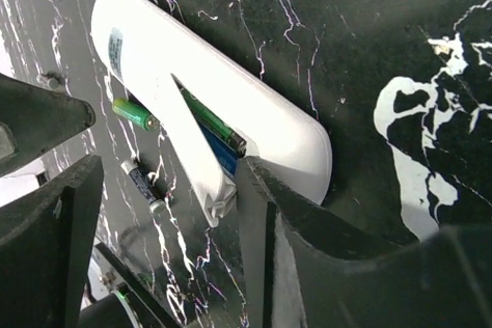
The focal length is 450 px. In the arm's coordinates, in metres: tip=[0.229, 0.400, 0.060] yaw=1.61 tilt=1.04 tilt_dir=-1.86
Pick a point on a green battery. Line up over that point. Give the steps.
Green battery: pixel (127, 109)
Where the gripper would land: (209, 149)
Offset right in the image ≈ -0.105 m
Offset up in the image ≈ -0.047 m, ignoring height (the point only appears above the landing spot because of the viewpoint)
Image right, in the arm's axes = (cos(yaw), sin(yaw)) = (cos(1.61), sin(1.61)) = (-0.039, 0.999)
Image up, in the arm's axes = (-sin(yaw), cos(yaw)) = (-0.999, -0.039)
Move = offset right × image right + offset up × image up = -0.105 × (-0.039, 0.999) + (-0.047) × (-0.999, -0.039) = (0.051, -0.103) m
Target = tip + move = (0.229, 0.400) + (0.051, -0.103) = (0.280, 0.297) m
Length of the move = √(0.051² + (-0.103)²) = 0.115 m
Lined up before the move (within 0.02 m)? 0.115 ≥ 0.02, so no
